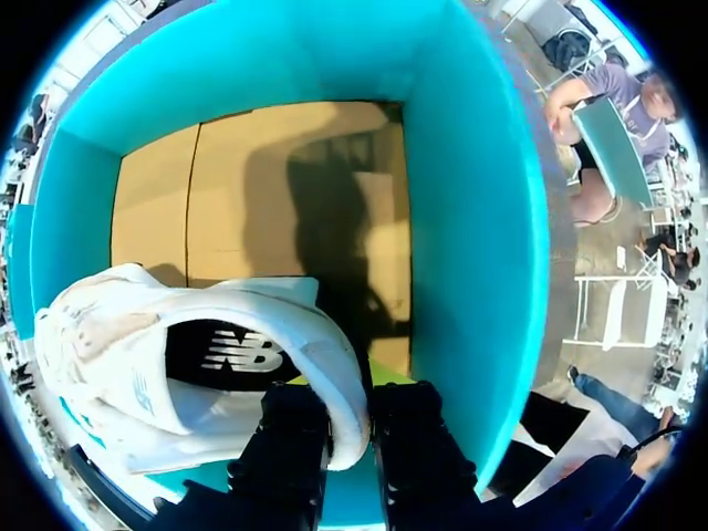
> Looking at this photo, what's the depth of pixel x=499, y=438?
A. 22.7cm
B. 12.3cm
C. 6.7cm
C
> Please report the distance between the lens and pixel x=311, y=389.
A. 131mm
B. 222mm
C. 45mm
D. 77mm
D
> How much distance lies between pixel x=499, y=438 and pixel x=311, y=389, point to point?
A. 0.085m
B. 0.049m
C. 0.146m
A
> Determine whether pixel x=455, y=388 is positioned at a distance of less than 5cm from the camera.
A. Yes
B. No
B
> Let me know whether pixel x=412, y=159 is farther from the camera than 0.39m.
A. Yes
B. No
B
